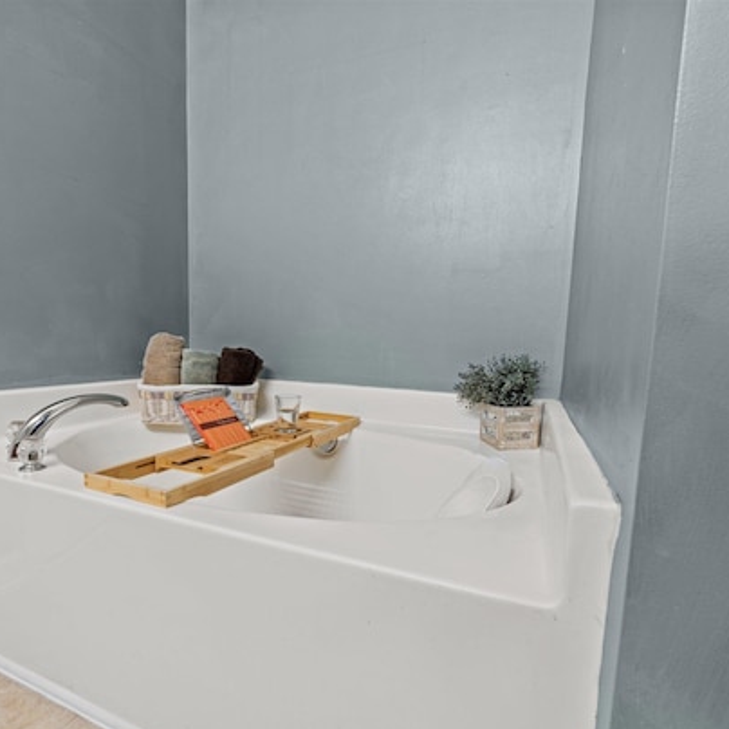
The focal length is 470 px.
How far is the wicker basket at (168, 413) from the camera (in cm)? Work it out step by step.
Opposite edges: (137, 405), (257, 406)
Physical span ≈ 31.5 cm
Span in the image = √((257 - 137)² + (406 - 405)²) = 120 px
Depth = focal length × physical span / span in the image = 470 × 31.5 / 120 = 123.4 cm
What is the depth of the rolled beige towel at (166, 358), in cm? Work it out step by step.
Opposite edges: (163, 332), (163, 385)
Physical span ≈ 14.6 cm
Span in the image = 385 - 332 = 53 px
Depth = focal length × physical span / span in the image = 470 × 14.6 / 53 = 129.5 cm
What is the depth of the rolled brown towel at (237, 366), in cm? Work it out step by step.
Opposite edges: (217, 366), (263, 366)
Physical span ≈ 12.8 cm
Span in the image = 263 - 217 = 46 px
Depth = focal length × physical span / span in the image = 470 × 12.8 / 46 = 130.8 cm
